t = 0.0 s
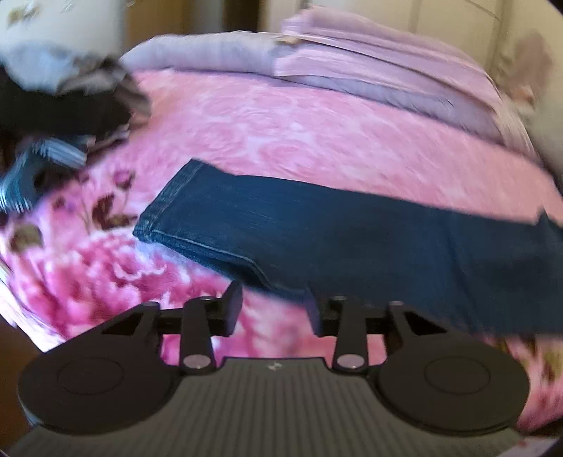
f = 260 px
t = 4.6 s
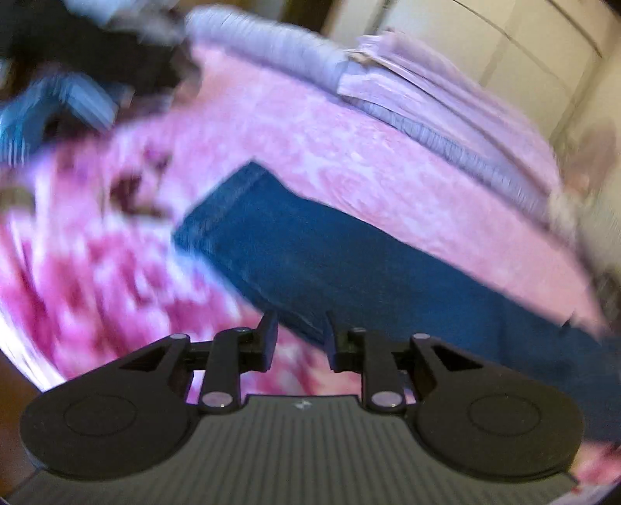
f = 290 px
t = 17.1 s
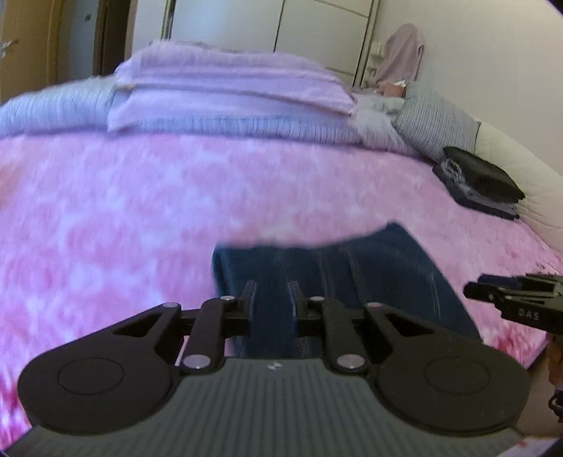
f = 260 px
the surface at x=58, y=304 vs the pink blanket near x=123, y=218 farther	The pink blanket near x=123, y=218.
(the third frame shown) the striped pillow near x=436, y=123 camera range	854 mm.
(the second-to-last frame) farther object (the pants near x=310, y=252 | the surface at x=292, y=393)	The pants near x=310, y=252.
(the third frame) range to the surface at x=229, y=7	1545 mm.
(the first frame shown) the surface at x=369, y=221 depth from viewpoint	268 mm.
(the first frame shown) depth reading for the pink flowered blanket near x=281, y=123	480 mm.
